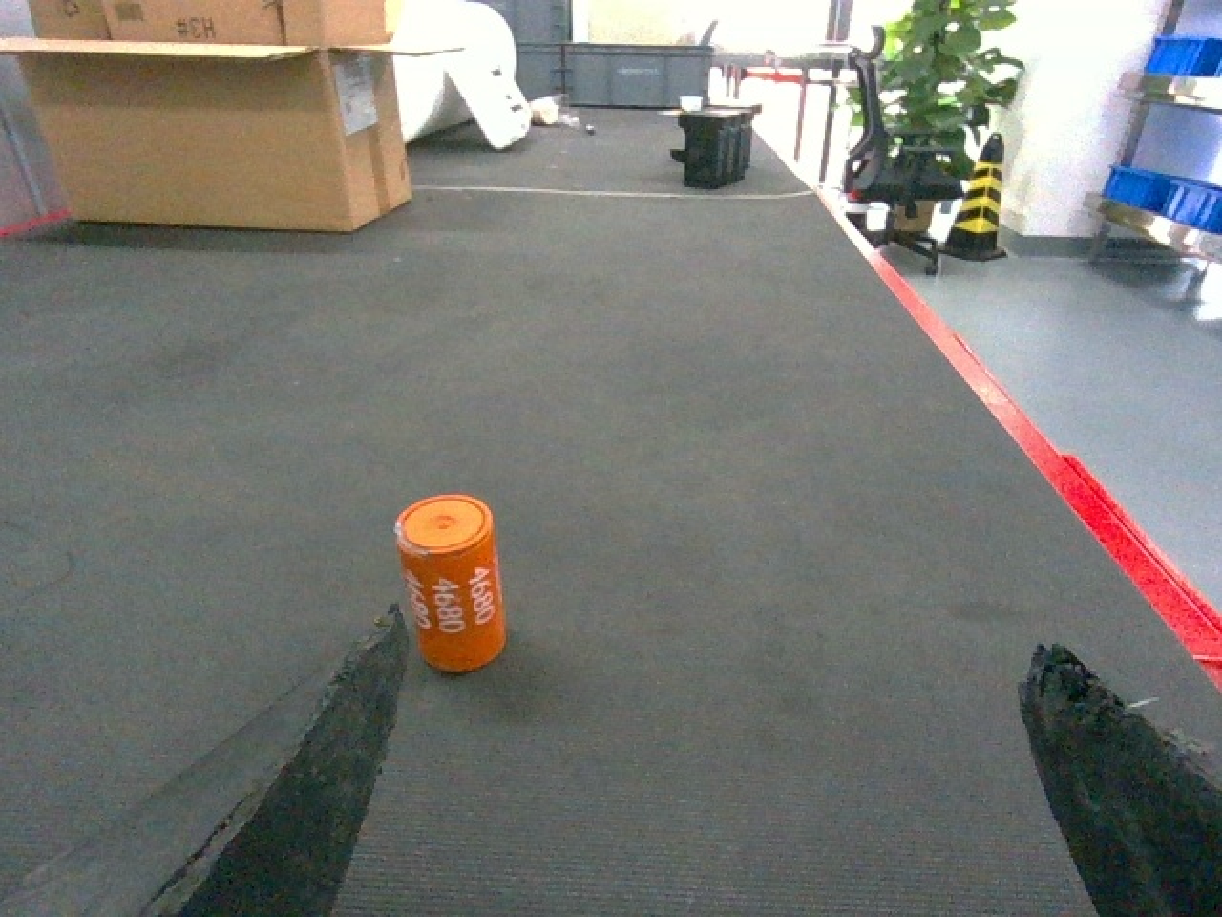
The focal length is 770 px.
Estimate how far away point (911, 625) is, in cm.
42.8
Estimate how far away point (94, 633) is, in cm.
41.1
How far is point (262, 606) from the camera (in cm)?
43.1
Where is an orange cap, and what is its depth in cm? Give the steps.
Location: (451, 585)
Edge pixels: (440, 495), (462, 673)
Apparent size = √((462 - 440)² + (673 - 495)²) = 179 px
Real size ≈ 9.1 cm
Depth = focal length · real size / apparent size = 770 · 9.1 / 179 = 39.1 cm
